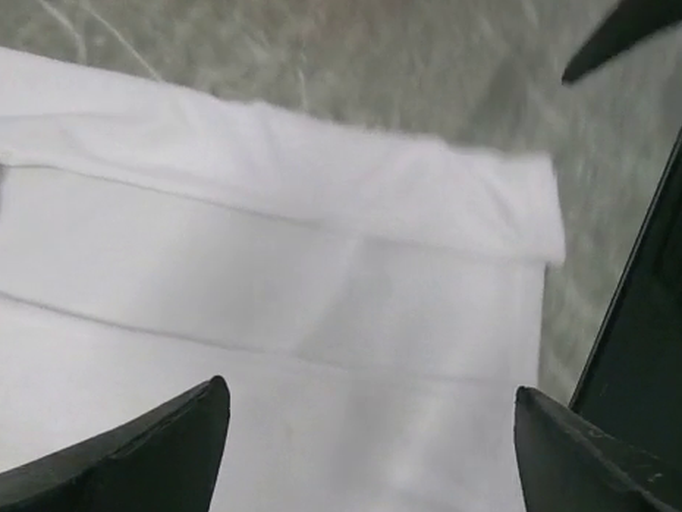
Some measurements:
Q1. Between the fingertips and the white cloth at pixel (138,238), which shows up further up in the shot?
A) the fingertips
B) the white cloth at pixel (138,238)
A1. B) the white cloth at pixel (138,238)

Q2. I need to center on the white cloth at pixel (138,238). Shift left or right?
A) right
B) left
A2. B) left

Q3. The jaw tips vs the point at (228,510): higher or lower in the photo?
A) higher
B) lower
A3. A) higher

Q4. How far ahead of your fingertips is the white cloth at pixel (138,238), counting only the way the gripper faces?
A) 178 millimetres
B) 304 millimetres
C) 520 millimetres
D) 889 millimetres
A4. A) 178 millimetres

